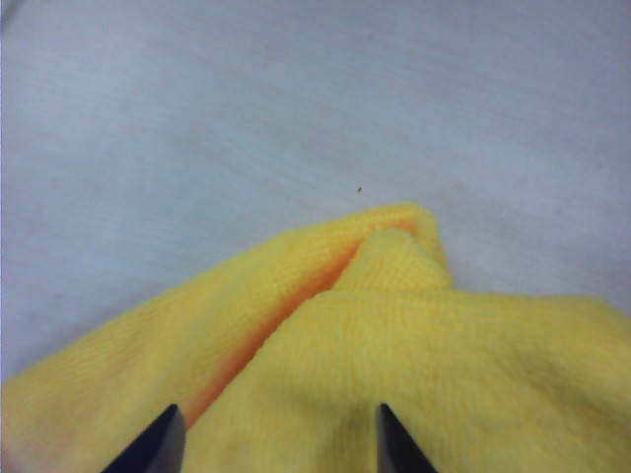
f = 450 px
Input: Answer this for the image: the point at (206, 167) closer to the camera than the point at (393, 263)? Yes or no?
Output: No
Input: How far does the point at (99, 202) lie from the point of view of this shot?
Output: 16.9 cm from the camera.
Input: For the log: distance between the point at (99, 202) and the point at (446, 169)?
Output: Around 13.1 cm.
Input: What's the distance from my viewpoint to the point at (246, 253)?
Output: Its depth is about 16.1 cm.
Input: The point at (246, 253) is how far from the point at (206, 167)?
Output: My estimate is 3.8 cm.
